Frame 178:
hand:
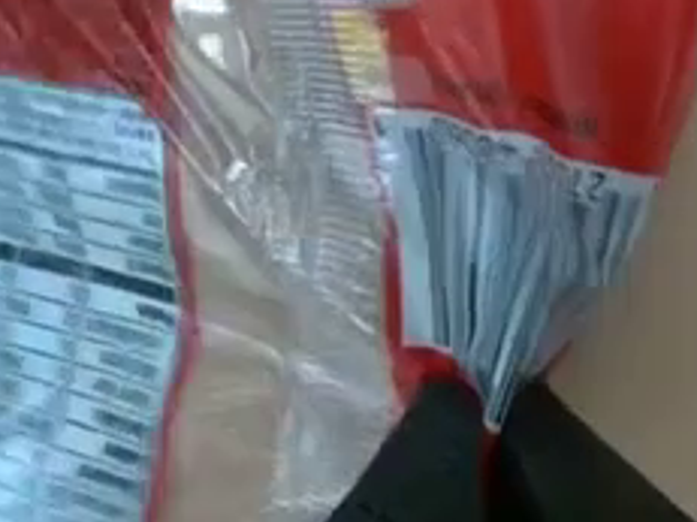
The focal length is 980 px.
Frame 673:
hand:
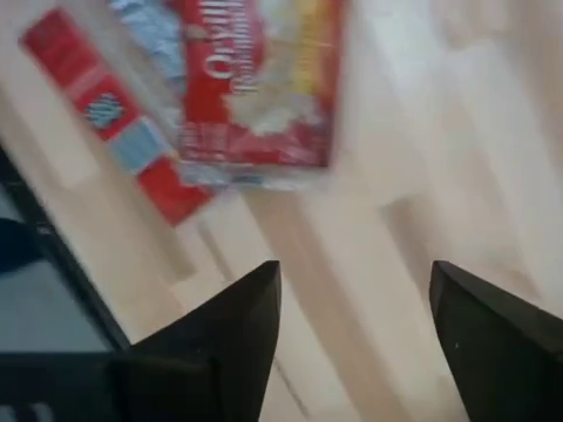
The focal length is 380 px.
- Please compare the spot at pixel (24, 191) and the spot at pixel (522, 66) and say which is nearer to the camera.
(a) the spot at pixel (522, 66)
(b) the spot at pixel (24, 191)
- (a) the spot at pixel (522, 66)
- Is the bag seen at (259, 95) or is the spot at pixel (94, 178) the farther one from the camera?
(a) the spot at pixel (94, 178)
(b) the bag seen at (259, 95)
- (a) the spot at pixel (94, 178)
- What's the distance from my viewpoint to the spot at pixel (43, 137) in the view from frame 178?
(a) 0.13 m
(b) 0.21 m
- (a) 0.13 m
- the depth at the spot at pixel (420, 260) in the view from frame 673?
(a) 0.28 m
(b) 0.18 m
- (a) 0.28 m
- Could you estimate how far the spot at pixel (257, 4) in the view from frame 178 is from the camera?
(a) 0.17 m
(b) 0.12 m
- (b) 0.12 m
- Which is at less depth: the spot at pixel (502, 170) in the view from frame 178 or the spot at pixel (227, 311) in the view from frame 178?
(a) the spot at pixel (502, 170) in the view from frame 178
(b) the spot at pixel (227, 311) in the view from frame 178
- (a) the spot at pixel (502, 170) in the view from frame 178
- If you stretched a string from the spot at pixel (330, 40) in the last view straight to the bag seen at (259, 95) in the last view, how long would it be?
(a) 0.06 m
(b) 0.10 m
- (a) 0.06 m
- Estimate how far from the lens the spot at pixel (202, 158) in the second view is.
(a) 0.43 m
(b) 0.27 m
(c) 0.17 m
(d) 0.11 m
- (b) 0.27 m
